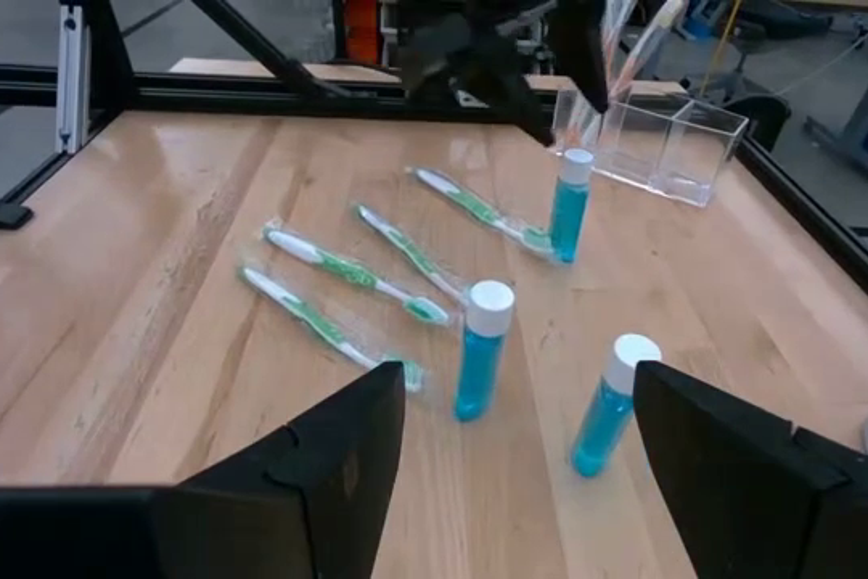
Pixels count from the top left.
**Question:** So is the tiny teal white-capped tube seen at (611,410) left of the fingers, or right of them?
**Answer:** right

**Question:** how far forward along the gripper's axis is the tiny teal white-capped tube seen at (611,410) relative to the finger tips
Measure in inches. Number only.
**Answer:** 4.7

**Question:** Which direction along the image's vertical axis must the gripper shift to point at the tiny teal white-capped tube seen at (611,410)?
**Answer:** down

